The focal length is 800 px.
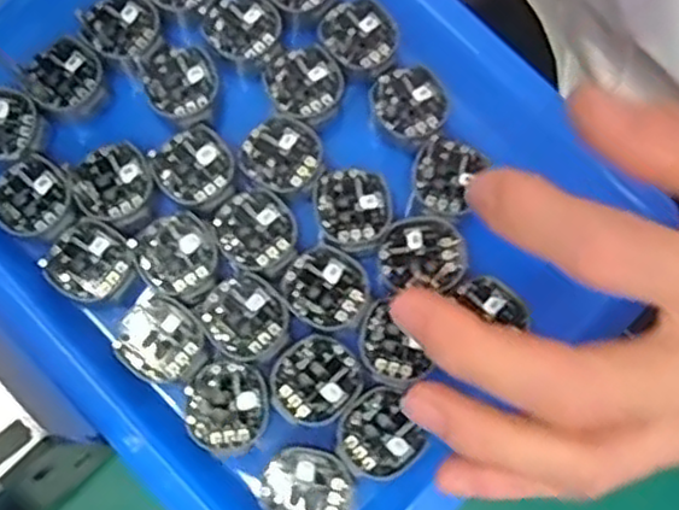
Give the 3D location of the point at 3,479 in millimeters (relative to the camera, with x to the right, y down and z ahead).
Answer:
(-73, 48, 175)

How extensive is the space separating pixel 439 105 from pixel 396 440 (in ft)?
0.362

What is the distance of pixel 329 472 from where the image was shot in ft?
0.796

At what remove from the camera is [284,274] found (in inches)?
10.10

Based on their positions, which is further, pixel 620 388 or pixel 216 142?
pixel 216 142

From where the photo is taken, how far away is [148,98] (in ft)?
0.874

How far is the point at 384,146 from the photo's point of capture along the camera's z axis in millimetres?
266

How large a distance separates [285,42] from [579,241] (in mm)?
129

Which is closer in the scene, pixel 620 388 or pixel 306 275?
pixel 620 388

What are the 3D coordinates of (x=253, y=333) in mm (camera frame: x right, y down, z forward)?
(-27, 24, 252)

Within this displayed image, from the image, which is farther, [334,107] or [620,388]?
[334,107]

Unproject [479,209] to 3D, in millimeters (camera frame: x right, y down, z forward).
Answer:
(36, -12, 208)

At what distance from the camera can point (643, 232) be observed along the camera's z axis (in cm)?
19.1

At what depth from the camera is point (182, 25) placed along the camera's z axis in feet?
0.892

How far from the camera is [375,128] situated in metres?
0.268

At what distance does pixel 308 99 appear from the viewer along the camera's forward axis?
0.880 feet

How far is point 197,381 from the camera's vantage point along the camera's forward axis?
24.7 cm

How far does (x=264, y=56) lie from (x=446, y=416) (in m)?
0.137

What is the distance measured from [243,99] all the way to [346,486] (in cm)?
12.8

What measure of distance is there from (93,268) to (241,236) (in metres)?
0.047

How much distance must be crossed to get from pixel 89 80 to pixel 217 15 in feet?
0.159
